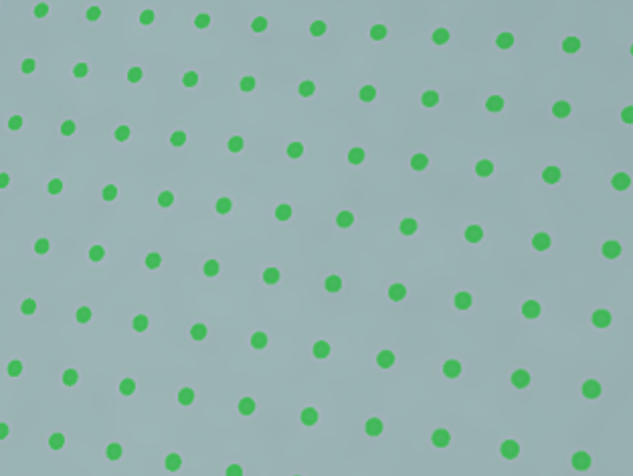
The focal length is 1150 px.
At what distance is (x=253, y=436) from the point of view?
164mm

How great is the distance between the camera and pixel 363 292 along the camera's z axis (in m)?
0.164

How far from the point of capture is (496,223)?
0.160 m

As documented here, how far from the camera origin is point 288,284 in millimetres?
167

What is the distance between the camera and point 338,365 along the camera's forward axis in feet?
0.532

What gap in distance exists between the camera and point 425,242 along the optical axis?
163 millimetres

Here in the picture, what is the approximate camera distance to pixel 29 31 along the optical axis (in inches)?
7.53
